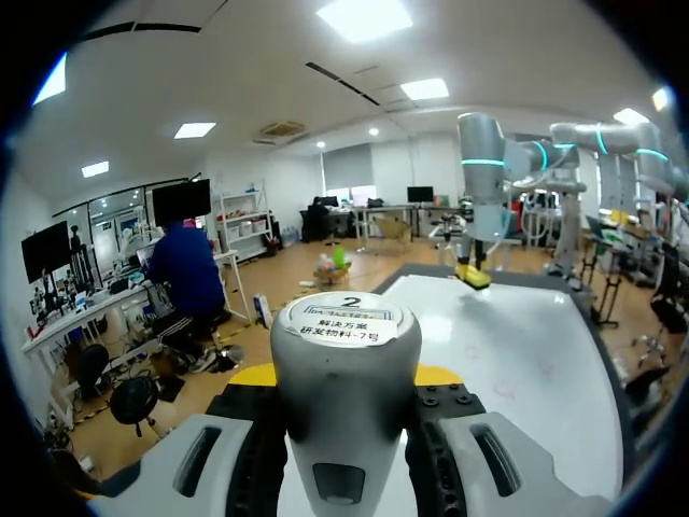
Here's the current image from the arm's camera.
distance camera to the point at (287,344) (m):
0.07
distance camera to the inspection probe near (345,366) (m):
0.06
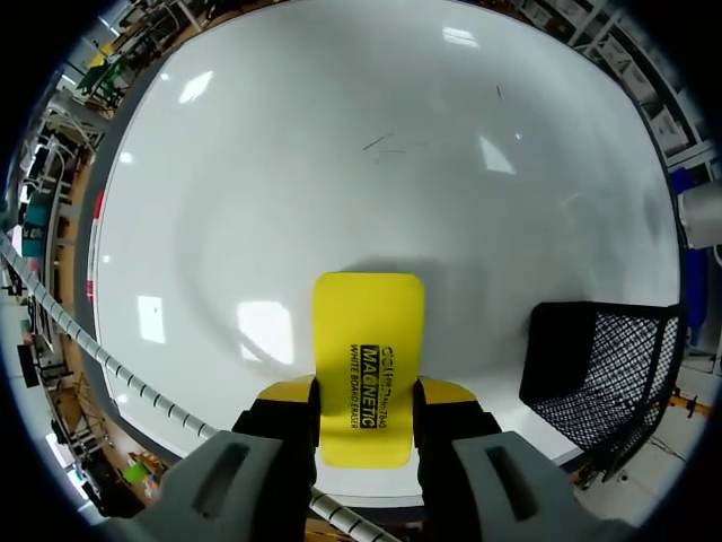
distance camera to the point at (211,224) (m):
0.14
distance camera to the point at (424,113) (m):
0.13
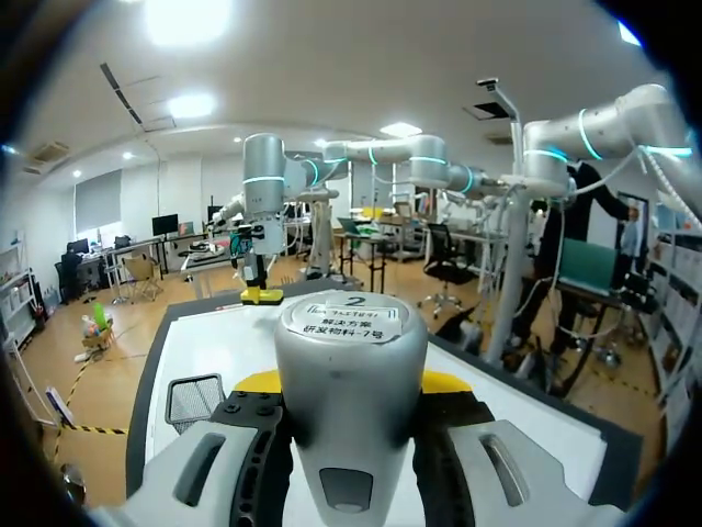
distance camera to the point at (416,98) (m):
2.46
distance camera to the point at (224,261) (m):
1.38
